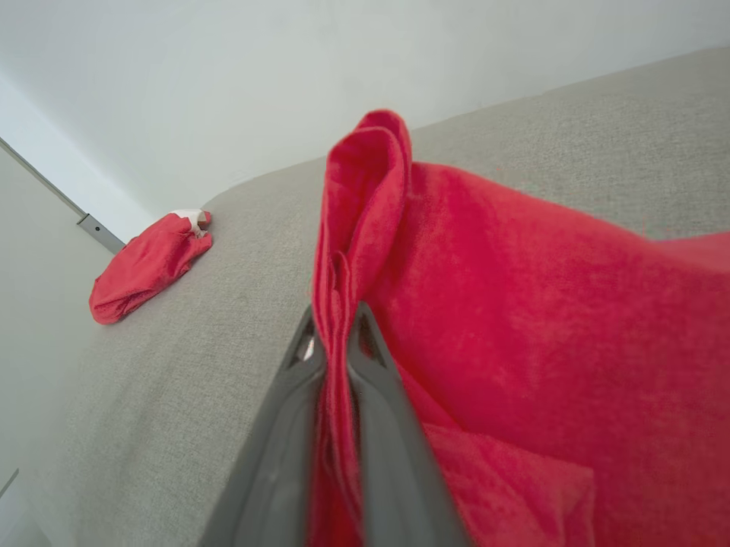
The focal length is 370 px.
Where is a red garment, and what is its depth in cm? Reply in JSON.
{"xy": [153, 260], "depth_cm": 41.2}
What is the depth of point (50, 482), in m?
0.314
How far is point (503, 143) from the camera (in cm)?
28.5
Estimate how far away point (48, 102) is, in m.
0.903
